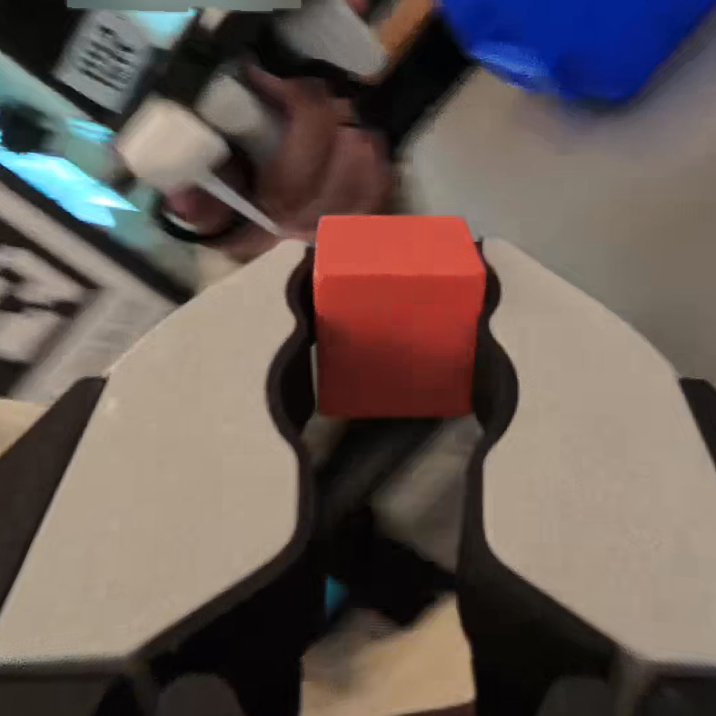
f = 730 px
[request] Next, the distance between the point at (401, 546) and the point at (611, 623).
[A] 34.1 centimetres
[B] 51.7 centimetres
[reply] B
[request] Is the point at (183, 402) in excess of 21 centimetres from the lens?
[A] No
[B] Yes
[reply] A
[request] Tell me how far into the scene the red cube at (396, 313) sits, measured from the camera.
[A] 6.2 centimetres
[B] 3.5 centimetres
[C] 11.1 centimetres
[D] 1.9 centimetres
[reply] C
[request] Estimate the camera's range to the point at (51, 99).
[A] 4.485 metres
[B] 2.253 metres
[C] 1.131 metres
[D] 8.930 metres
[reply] A
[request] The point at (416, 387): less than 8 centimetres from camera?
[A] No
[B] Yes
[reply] A
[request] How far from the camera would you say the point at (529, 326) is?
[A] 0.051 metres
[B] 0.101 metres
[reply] B
